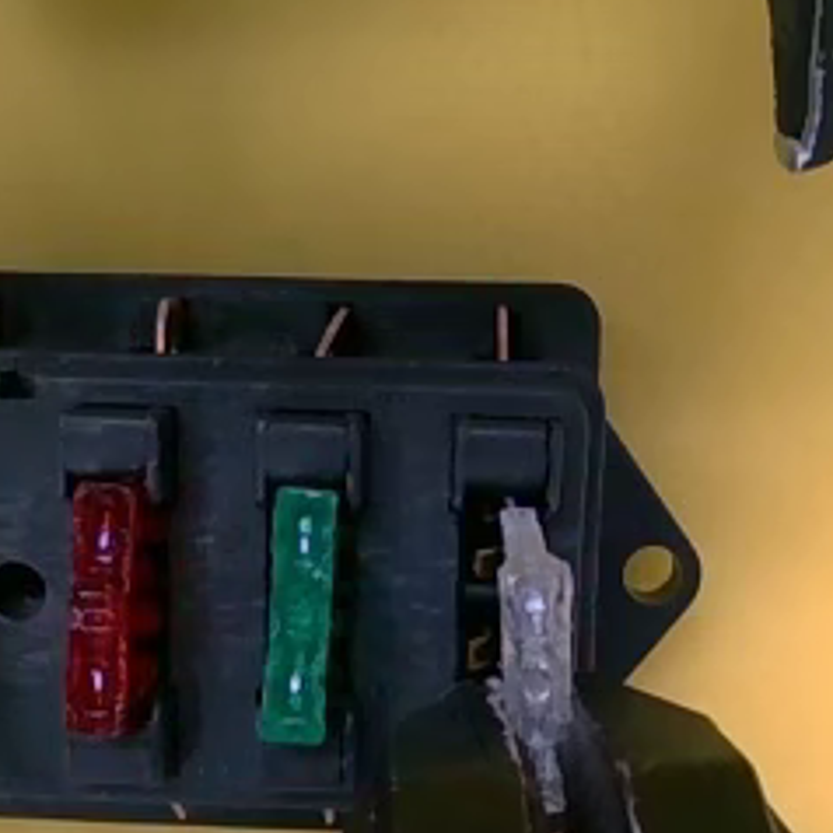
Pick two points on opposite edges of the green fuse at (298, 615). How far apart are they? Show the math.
Physical size ~ 2.1 cm
Edge pixels: (291, 743), (307, 488)
Size in pixels = sqrt((307 - 291)**2 + (743 - 488)**2) = 256 px
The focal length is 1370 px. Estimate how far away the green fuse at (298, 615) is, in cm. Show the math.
Distance from the camera = focal length * physical size / size in pixels = 1370 * 2.1 / 256 = 11.2 cm
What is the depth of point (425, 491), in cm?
11.3
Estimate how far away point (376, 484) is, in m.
0.113
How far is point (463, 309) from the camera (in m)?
0.125
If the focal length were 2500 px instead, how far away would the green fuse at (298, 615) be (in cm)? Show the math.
Distance from the camera = focal length * physical size / size in pixels = 2500 * 2.1 / 256 = 20.5 cm
